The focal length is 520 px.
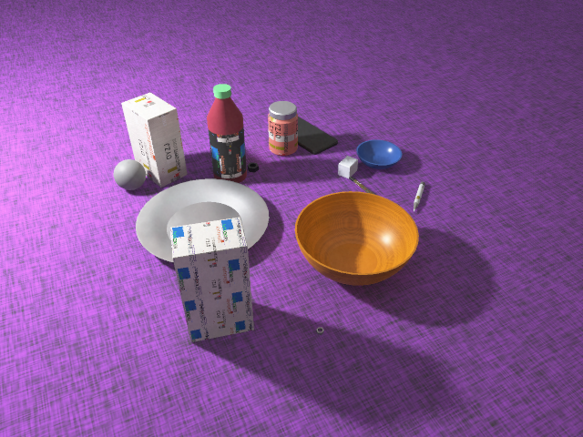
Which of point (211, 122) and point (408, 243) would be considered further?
point (211, 122)

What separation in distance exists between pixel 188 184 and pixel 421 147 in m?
0.501

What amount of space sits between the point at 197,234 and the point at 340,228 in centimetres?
30.7

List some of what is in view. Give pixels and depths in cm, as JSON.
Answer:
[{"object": "box", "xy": [213, 278], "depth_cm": 66.3}, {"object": "bottle", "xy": [227, 137], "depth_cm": 94.1}, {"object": "plate", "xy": [199, 208], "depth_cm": 94.9}, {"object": "ball", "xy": [129, 174], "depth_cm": 95.9}]

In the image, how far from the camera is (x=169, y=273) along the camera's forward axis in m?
0.835

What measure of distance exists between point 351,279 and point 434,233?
0.236m

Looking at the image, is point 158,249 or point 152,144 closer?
point 158,249

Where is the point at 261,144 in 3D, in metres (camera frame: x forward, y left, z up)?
(1.119, 0.063, 0.159)

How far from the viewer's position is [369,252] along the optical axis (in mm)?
863

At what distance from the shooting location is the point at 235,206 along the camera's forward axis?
0.952 meters

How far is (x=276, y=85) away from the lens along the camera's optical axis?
52.25 inches

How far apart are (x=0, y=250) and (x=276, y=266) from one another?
449 millimetres

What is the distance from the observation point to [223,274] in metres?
0.663

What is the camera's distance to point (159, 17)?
166.6 cm

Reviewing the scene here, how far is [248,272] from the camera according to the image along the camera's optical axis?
0.671m

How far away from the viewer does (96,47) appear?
1486 millimetres

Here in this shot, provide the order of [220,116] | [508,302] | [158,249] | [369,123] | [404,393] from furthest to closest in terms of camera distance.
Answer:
1. [369,123]
2. [220,116]
3. [158,249]
4. [508,302]
5. [404,393]

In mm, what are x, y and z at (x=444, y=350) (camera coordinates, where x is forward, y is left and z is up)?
(720, -215, -187)
